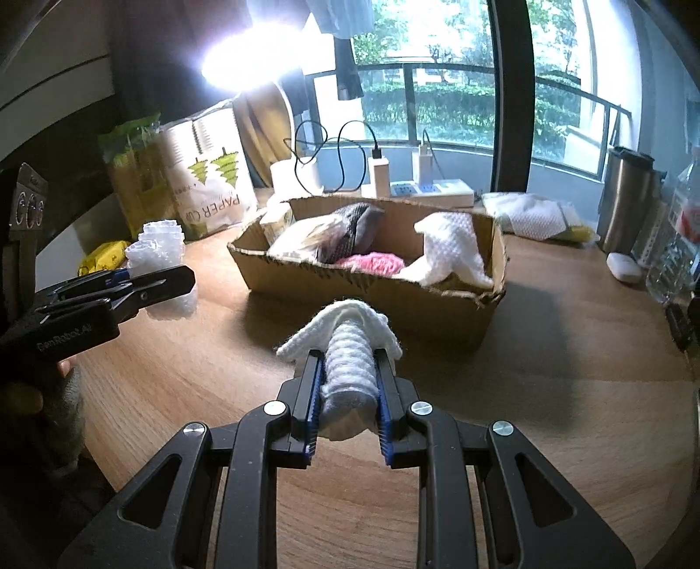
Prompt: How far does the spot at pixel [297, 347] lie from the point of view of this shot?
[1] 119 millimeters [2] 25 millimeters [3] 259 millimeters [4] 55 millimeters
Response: [1] 119 millimeters

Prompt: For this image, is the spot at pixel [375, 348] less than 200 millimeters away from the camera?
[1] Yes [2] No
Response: [1] Yes

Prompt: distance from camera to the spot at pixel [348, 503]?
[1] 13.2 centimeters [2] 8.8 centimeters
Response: [1] 13.2 centimeters

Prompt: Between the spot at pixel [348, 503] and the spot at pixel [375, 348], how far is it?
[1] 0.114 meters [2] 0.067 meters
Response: [1] 0.114 meters

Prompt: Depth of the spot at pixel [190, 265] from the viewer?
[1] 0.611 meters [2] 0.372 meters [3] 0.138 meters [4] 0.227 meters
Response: [2] 0.372 meters

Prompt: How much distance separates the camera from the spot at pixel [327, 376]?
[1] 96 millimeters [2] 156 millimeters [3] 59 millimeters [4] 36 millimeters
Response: [1] 96 millimeters

